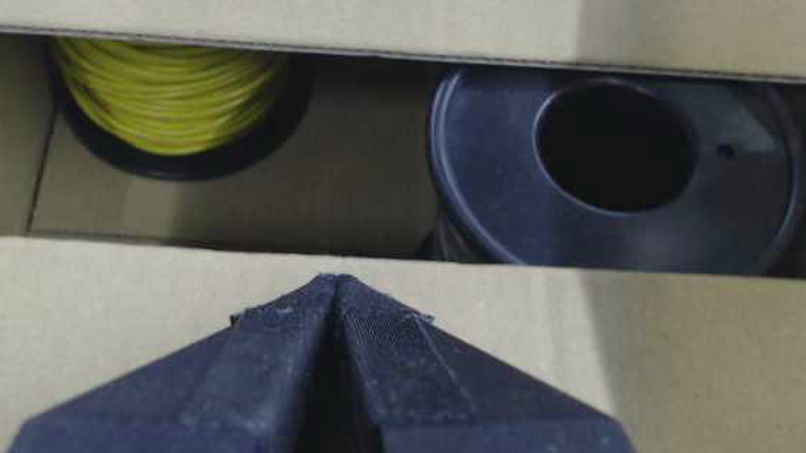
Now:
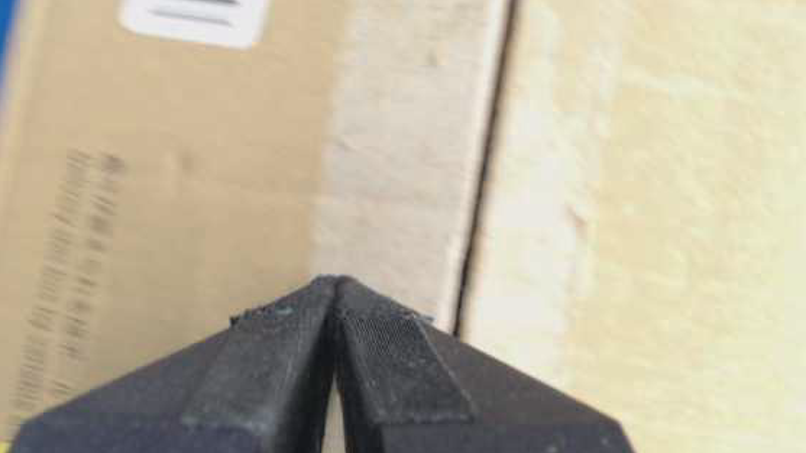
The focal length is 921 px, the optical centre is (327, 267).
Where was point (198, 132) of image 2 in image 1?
out of view
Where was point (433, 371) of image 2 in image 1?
on the gripper
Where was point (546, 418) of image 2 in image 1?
on the gripper
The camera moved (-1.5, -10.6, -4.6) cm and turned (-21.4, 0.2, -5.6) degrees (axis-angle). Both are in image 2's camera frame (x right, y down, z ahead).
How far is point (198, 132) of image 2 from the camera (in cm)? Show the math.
In image 1: out of view, so can't triangulate
Depth by eye ≈ 20.7 cm
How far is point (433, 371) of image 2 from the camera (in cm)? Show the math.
In image 1: it moves with the camera, so can't triangulate
Depth by eye ≈ 9.4 cm
